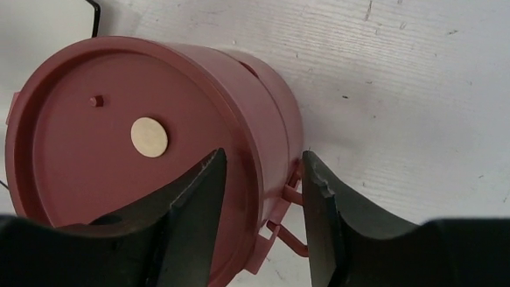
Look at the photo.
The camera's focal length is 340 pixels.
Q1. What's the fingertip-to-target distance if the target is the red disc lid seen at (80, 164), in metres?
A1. About 0.107 metres.

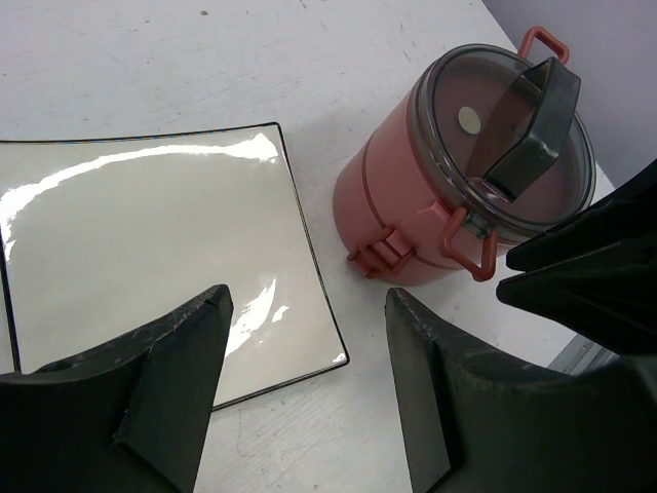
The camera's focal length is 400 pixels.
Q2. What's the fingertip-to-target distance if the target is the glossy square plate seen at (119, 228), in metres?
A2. About 0.219 metres.

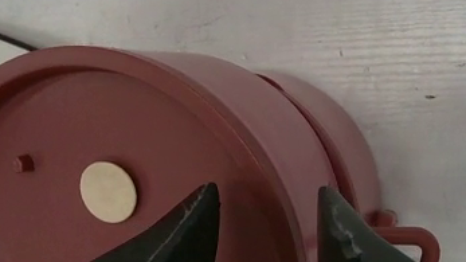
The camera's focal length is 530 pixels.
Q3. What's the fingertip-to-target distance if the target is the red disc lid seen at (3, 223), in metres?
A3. About 0.105 metres.

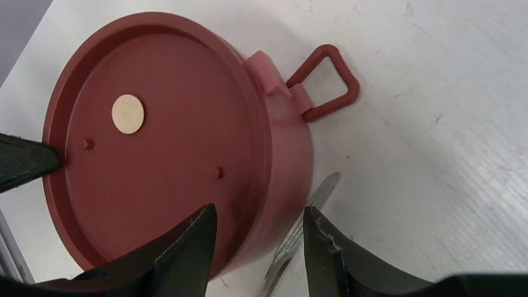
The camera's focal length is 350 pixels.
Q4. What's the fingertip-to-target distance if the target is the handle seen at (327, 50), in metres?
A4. About 0.116 metres.

